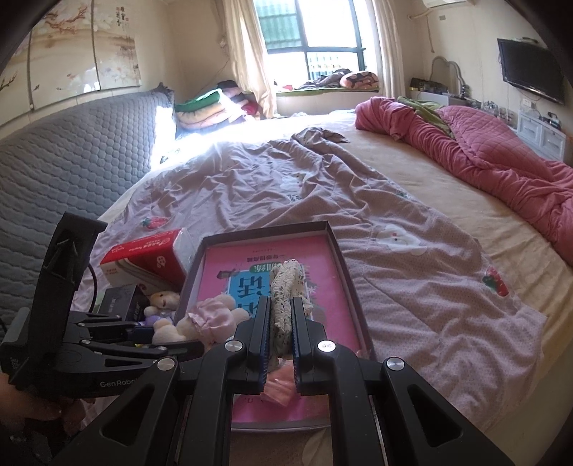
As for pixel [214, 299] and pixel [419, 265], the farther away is pixel [419, 265].
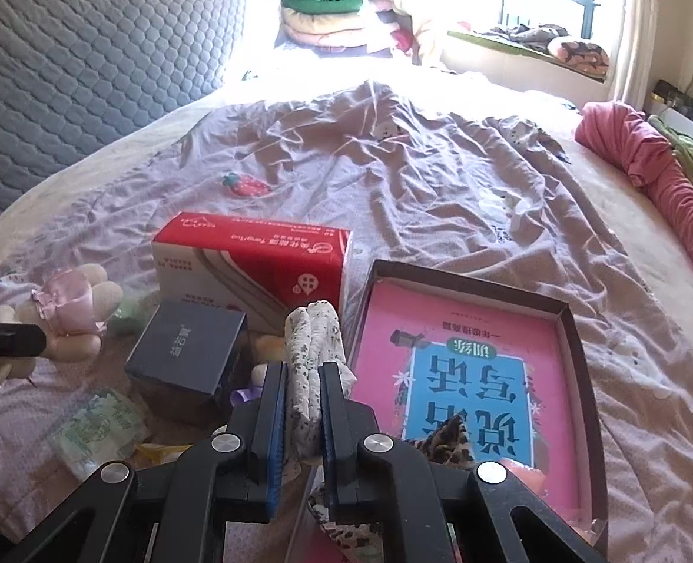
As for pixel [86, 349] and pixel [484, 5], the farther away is pixel [484, 5].
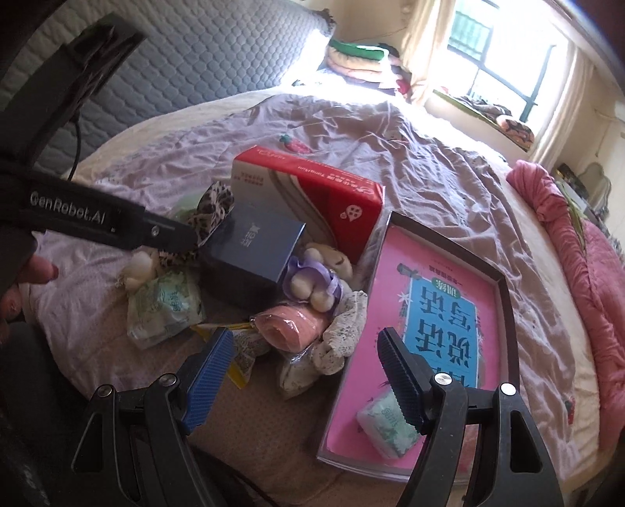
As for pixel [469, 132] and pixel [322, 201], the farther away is pixel [469, 132].
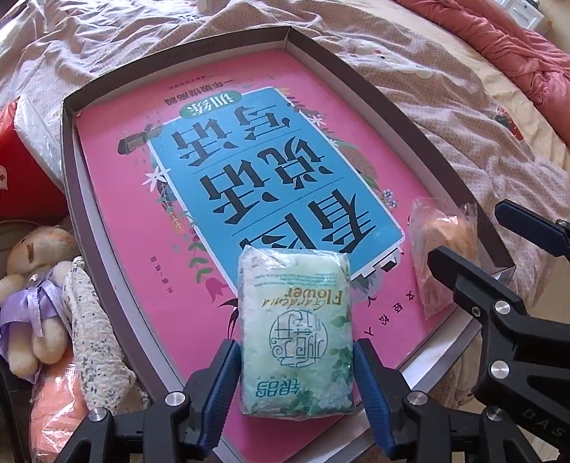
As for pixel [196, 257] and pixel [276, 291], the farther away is pixel [196, 257].
